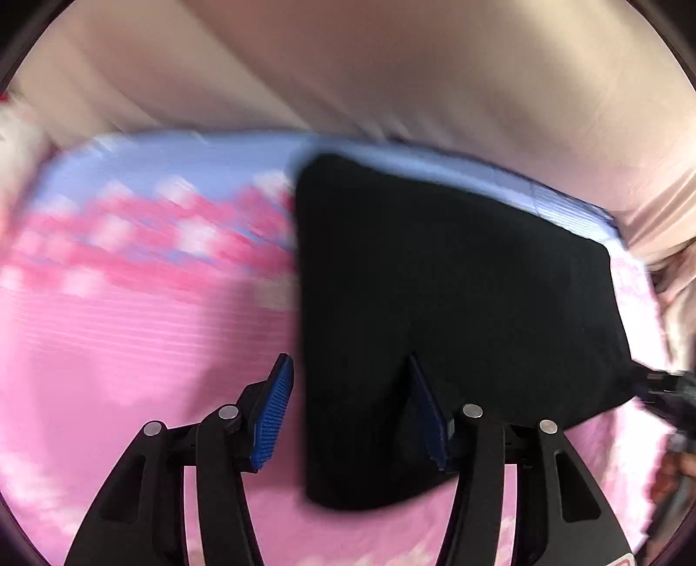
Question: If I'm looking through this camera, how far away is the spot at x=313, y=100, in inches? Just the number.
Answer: 9

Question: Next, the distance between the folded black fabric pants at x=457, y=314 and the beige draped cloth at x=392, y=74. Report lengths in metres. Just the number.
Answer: 0.21

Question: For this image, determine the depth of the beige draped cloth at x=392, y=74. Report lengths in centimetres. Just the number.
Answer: 17

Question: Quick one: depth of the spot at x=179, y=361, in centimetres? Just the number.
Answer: 15

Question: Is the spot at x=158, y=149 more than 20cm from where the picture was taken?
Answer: yes

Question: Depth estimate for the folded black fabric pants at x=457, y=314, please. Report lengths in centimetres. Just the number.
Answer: 17

